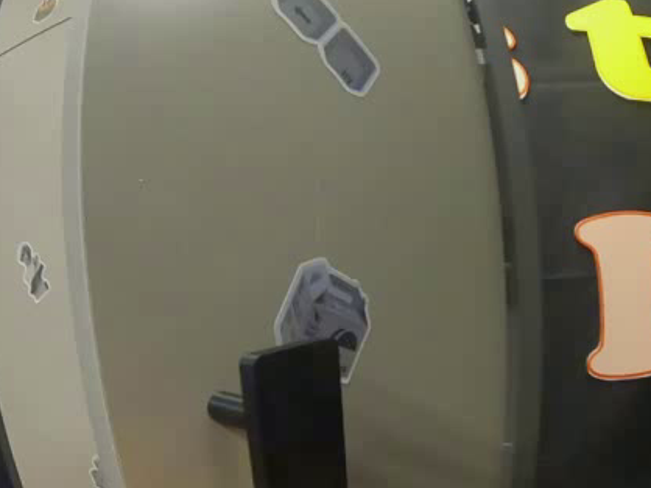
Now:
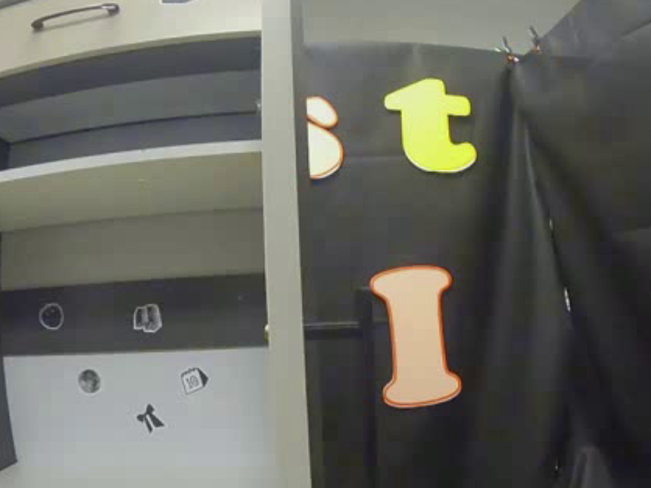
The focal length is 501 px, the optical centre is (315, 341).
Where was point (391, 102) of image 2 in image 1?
[574, 22]
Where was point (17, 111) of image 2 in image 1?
hidden
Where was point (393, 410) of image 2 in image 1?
[596, 382]
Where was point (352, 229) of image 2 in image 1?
[550, 167]
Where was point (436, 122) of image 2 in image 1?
[630, 45]
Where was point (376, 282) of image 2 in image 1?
[582, 229]
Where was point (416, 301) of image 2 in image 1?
[628, 253]
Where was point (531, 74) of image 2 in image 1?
out of view
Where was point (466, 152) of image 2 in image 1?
out of view
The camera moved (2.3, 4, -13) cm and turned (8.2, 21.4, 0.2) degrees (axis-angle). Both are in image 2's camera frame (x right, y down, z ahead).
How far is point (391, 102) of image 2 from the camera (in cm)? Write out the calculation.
In image 1: (574, 22)
Lens distortion: too large to triangulate
Depth ≈ 104.5 cm
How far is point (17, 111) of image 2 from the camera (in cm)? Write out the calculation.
In image 1: hidden, so can't triangulate
Depth ≈ 56.3 cm
